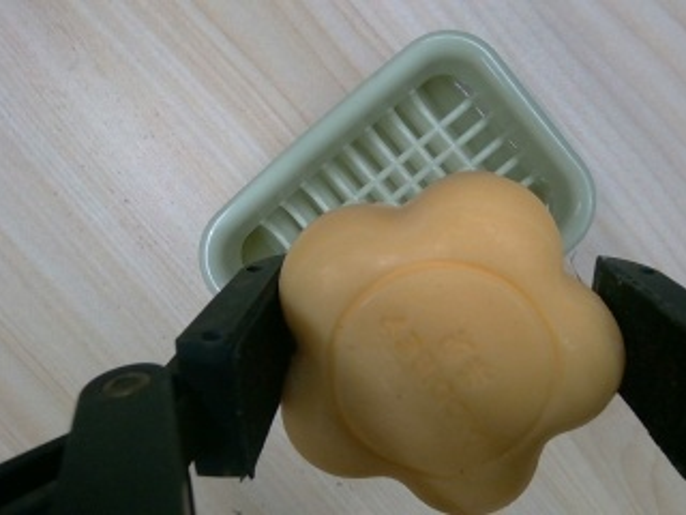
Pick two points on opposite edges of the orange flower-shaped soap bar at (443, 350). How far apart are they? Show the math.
Real size ≈ 6.0 cm
Opposite edges: (284, 399), (602, 303)
Size in pixels = √((602 - 284)² + (399 - 303)²) = 332 px
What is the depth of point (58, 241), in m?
0.188
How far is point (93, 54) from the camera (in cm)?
18.1
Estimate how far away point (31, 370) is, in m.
0.194
